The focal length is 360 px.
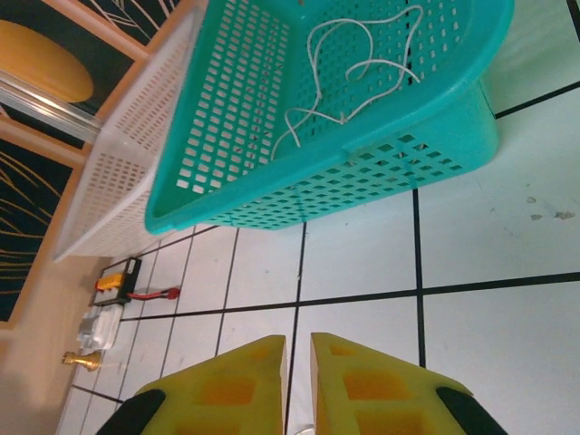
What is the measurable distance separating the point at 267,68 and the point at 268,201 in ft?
0.72

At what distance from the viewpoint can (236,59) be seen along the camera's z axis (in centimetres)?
36.7

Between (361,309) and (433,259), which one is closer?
(433,259)

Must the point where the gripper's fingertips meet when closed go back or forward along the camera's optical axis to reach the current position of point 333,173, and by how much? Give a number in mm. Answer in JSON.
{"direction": "forward", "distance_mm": 97}

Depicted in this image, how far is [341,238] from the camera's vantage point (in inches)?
10.45

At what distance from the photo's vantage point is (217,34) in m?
0.36

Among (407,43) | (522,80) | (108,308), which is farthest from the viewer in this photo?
(108,308)

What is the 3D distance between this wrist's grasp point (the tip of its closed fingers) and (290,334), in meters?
0.18

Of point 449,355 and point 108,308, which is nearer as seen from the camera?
point 449,355

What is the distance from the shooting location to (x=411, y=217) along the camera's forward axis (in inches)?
8.97

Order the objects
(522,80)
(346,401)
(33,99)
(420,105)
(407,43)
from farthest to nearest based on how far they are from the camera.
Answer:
(33,99)
(407,43)
(522,80)
(420,105)
(346,401)

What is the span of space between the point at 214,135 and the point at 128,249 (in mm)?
284

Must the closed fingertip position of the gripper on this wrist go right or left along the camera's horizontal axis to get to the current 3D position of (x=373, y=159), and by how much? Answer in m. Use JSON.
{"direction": "right", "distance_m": 0.039}

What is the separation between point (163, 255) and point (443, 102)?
17.77 inches

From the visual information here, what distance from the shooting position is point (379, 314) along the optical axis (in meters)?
0.22

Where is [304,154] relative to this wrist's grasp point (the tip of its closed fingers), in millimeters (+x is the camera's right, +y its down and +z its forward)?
(4, -63, 60)

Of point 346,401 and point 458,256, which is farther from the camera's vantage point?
point 458,256

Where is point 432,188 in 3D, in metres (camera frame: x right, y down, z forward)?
(0.090, -0.020, 0.223)

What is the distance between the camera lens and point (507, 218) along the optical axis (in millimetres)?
185

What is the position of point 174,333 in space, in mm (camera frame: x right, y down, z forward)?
(-128, 124, 396)

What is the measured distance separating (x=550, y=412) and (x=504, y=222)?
0.09 m

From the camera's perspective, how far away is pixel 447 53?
24.8 cm

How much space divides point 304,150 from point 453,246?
0.352ft

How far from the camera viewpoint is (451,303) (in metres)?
0.19

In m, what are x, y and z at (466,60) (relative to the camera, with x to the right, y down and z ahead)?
(0.054, -0.049, 0.109)

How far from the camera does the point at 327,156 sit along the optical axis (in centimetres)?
14.3

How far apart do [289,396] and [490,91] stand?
0.24m
